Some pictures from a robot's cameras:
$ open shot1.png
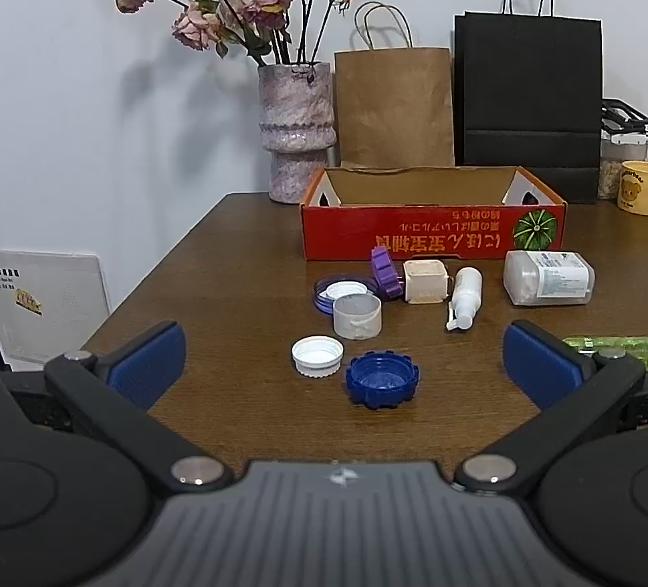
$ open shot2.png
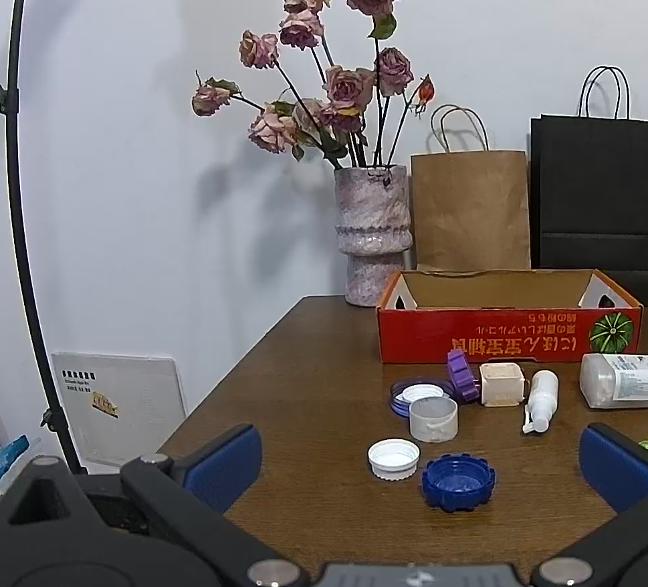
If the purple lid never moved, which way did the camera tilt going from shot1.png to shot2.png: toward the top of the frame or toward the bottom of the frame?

toward the top of the frame

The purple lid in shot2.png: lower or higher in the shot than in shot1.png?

lower

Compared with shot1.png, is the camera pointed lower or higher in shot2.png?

higher

